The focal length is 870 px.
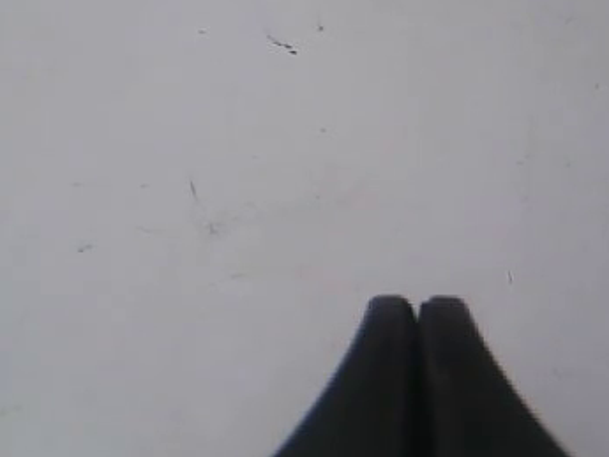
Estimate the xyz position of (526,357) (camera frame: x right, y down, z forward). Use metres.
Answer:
(0.060, 0.035, 0.235)

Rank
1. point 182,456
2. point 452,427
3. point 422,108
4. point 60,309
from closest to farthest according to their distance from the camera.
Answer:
point 452,427 < point 182,456 < point 60,309 < point 422,108

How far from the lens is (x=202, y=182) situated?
0.894ft

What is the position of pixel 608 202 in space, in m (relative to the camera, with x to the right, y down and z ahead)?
(0.095, -0.008, 0.265)

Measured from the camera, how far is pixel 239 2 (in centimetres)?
32.4

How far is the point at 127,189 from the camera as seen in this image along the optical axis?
10.67 inches

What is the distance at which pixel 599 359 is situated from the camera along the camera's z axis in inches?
9.20

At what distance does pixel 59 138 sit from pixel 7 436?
97 millimetres

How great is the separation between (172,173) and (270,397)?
0.081m

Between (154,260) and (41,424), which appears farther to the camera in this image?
(154,260)

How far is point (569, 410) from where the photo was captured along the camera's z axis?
22.6cm

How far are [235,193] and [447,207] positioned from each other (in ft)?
0.213

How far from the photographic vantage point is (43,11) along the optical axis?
32.1 cm

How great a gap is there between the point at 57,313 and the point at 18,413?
0.092 ft

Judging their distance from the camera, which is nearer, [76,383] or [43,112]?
[76,383]

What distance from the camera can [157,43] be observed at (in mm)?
310

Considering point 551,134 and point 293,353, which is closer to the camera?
point 293,353

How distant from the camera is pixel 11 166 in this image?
10.93 inches

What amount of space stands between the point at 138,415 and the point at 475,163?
0.409 feet

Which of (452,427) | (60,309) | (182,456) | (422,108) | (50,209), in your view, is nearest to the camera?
(452,427)

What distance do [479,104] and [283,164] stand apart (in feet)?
0.234

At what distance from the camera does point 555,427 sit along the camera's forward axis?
0.223 m

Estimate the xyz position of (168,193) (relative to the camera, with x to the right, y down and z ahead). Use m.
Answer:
(-0.041, -0.011, 0.270)
